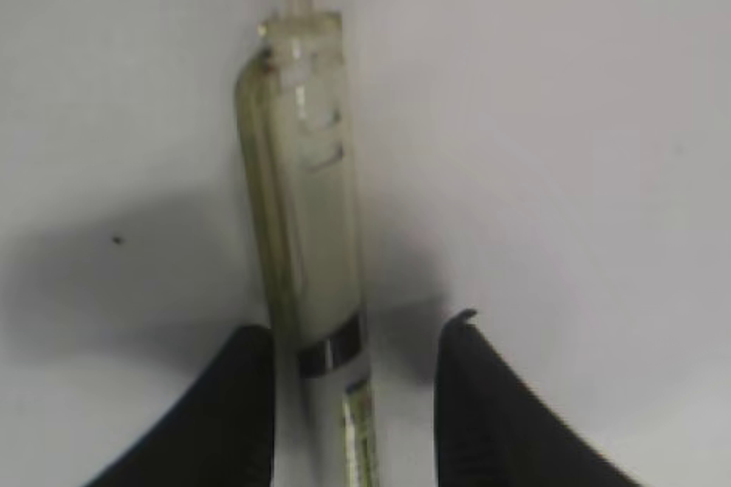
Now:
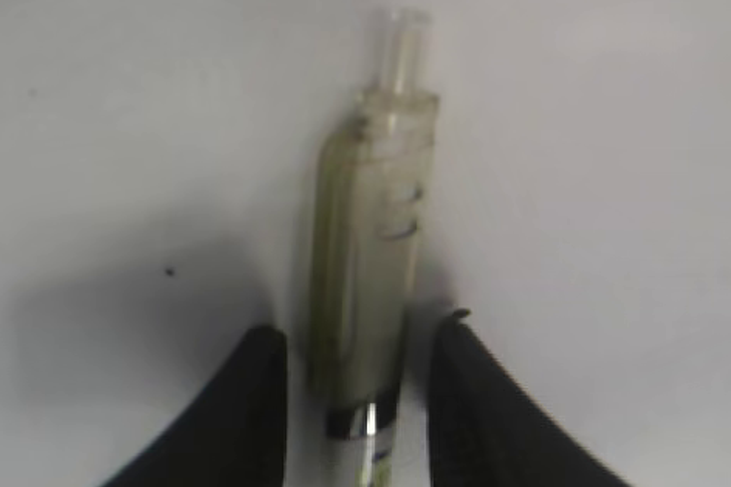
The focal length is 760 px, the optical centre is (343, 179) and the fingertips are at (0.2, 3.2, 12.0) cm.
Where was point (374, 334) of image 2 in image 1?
[323, 267]
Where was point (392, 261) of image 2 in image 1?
[327, 193]
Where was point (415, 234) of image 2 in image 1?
[344, 162]
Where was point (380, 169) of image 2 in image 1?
[294, 98]
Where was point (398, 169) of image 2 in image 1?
[312, 95]
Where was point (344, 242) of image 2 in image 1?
[276, 180]
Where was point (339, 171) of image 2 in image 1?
[255, 106]
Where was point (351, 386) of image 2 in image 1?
[312, 320]
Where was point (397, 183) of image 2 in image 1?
[313, 110]
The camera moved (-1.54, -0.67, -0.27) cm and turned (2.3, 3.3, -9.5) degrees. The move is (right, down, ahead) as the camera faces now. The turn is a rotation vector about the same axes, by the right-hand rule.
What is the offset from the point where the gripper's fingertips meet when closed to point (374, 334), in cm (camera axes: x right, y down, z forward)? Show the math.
In image 1: (323, 267)
Lens distortion: small
Without the rotation = (323, 267) rotated by (-2.3, -3.3, 9.5) degrees = (262, 290)
Parallax in x = 262 - 374 = -112 px
Pixels from centre = 262 - 343 = -81 px
Depth = (focal length × move right - pixels from centre × move ahead) / parallax = (760 × (-1.54) - (-81) × (-0.27)) / (-112) = (-1170.4 - 21.87) / (-112) = -1192.27 / (-112) = 10.6 cm
Right of the camera = (x - centre x) × depth / focal length = (374 - 343) × 10.6 / 760 = 0.4 cm
Down from the camera = (y - centre y) × depth / focal length = (334 - 179) × 10.6 / 760 = 2.2 cm
From the fingertips = (right, down, depth) - fingertips = (0.4, 2.2, 10.6) - (0.2, 3.2, 12.0) = (0.2, -1.0, -1.4) cm
Between the fingers? maybe
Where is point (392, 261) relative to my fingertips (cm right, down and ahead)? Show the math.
In image 1: (327, 193)
Lens distortion: small
Without the rotation = (327, 193) rotated by (-2.3, -3.3, 9.5) degrees = (279, 217)
Parallax in x = 279 - 392 = -113 px
Pixels from centre = 279 - 343 = -64 px
Depth = (focal length × move right - pixels from centre × move ahead) / parallax = (760 × (-1.54) - (-64) × (-0.27)) / (-113) = (-1170.4 - 17.28) / (-113) = -1187.68 / (-113) = 10.5 cm
Right of the camera = (x - centre x) × depth / focal length = (392 - 343) × 10.5 / 760 = 0.7 cm
Down from the camera = (y - centre y) × depth / focal length = (261 - 179) × 10.5 / 760 = 1.1 cm
From the fingertips = (right, down, depth) - fingertips = (0.7, 1.1, 10.5) - (0.2, 3.2, 12.0) = (0.5, -2.1, -1.5) cm
Between the fingers? no
